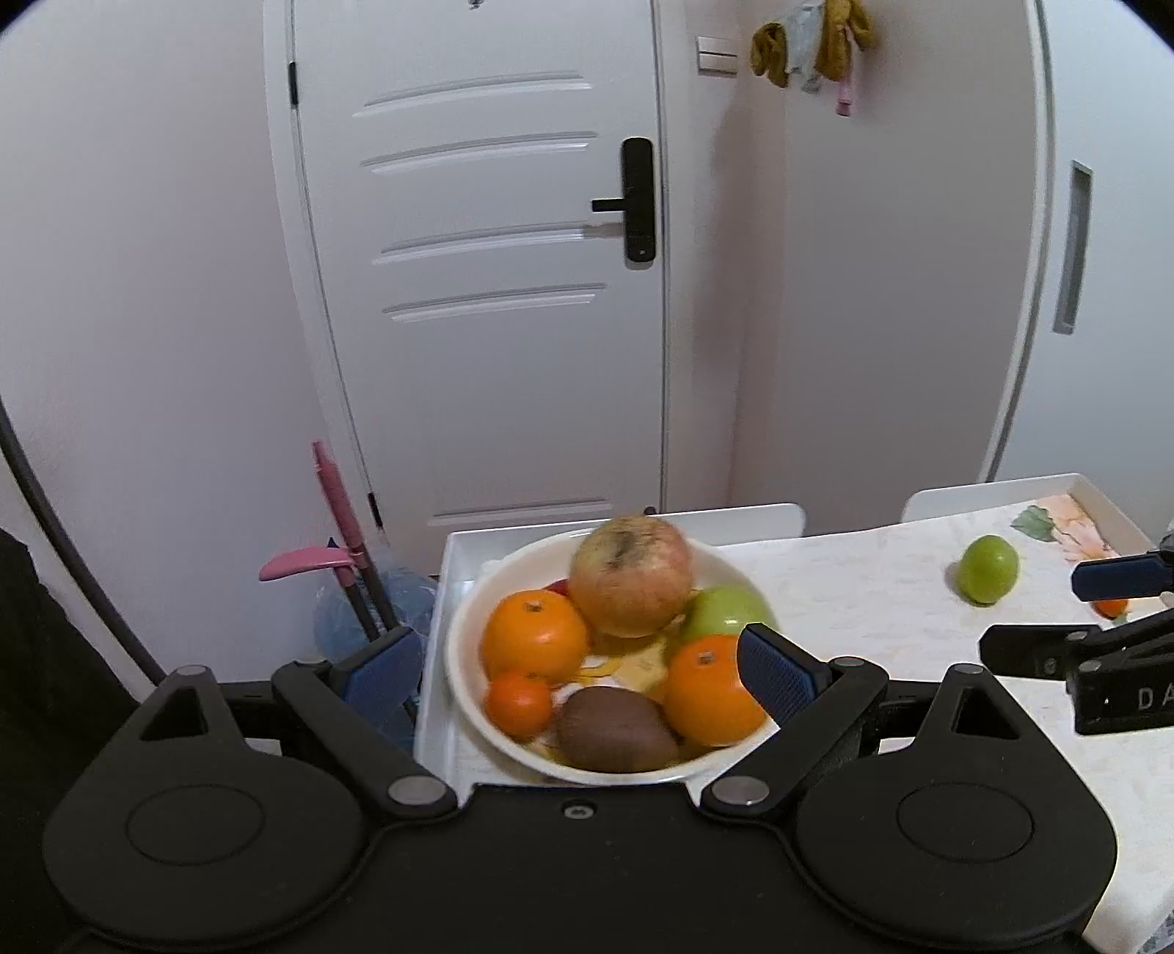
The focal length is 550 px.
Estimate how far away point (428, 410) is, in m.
1.239
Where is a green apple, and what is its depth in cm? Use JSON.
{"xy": [723, 610], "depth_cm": 28.8}
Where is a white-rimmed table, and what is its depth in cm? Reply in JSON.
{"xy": [844, 602], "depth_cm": 36.0}
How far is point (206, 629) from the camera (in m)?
0.666
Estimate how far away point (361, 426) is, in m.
1.239
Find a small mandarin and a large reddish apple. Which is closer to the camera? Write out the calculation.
Small mandarin: at (519, 703), depth ≈ 25.6 cm
Large reddish apple: at (632, 577), depth ≈ 28.6 cm
Comparison: 25.6 < 28.6
Answer: small mandarin
